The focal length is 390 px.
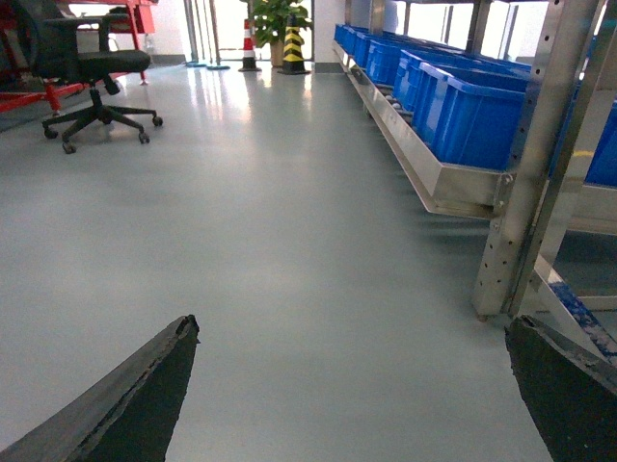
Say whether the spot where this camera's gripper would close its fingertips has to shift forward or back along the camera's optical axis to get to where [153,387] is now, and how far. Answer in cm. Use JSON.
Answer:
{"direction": "back", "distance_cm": 2.0}

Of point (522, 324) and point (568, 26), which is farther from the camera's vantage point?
point (568, 26)

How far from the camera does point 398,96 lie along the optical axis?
136.8 centimetres

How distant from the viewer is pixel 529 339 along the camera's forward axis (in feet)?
0.291

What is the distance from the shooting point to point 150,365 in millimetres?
81

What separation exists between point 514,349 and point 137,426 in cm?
8.9

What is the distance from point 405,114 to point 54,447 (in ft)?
3.998

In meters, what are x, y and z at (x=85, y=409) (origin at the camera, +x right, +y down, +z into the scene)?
(-0.042, 0.031, 0.070)

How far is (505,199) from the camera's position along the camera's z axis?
0.773 meters

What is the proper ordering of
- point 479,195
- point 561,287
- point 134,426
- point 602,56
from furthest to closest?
point 479,195 → point 561,287 → point 602,56 → point 134,426

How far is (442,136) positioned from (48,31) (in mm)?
2029

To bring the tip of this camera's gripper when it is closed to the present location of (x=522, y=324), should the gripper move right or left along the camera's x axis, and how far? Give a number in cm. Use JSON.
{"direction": "right", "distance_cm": 4.1}

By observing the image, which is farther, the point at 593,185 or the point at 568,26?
the point at 593,185

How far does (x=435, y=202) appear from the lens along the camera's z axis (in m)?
0.849

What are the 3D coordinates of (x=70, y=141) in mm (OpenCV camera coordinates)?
(-1360, -548, 2137)

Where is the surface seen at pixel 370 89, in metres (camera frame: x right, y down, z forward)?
(0.231, -0.631, 1.606)

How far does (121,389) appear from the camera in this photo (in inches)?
2.91

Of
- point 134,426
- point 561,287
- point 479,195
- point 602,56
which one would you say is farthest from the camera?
point 479,195

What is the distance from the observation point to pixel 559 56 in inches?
24.45

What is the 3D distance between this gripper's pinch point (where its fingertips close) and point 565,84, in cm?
73.5

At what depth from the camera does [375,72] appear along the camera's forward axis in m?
1.601

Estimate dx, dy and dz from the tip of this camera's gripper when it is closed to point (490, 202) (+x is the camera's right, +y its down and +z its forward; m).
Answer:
(0.364, -0.103, 0.722)

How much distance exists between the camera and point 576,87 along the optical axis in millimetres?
664

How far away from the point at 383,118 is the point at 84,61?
61.18 inches

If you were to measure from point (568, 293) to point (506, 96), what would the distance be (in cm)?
39.2

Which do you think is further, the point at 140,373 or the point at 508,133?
the point at 508,133
